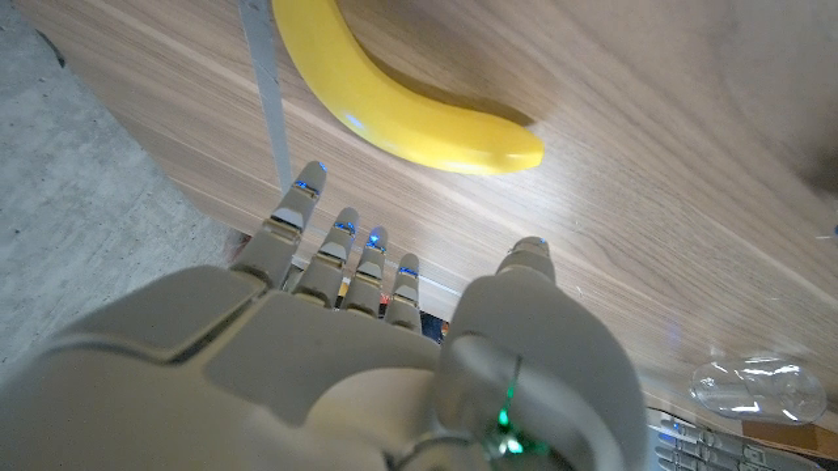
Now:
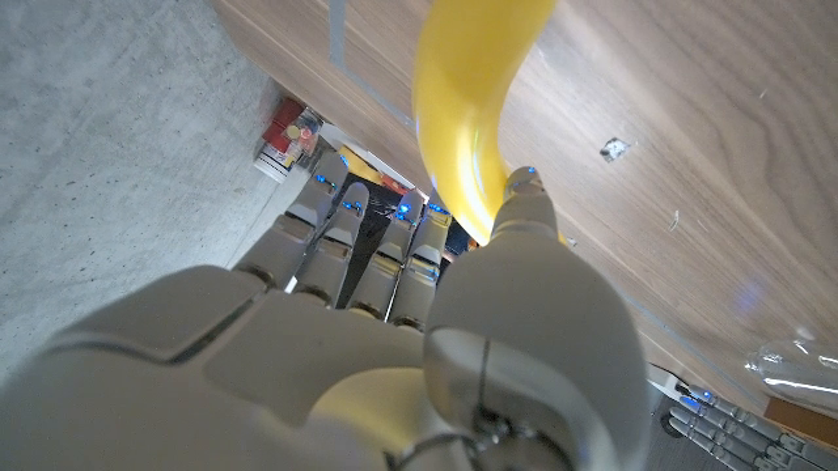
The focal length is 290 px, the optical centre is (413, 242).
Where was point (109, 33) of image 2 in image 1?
[87, 238]
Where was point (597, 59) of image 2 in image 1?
[477, 211]
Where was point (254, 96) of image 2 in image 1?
[218, 242]
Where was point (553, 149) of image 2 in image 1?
[475, 258]
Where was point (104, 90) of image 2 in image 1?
[76, 286]
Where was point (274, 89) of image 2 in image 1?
[236, 231]
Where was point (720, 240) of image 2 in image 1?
[616, 301]
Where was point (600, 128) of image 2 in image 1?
[499, 244]
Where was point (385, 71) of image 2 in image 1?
[334, 221]
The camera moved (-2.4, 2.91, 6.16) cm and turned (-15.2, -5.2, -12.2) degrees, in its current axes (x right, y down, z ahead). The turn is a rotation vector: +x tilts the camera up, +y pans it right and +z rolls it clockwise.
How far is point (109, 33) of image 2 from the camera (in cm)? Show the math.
In image 1: (87, 238)
Lens distortion: small, but non-square pixels can throw off triangulation
Estimated depth: about 35.3 cm
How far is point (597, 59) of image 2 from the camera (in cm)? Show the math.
In image 1: (477, 211)
Lens distortion: small, but non-square pixels can throw off triangulation
Estimated depth: about 18.8 cm
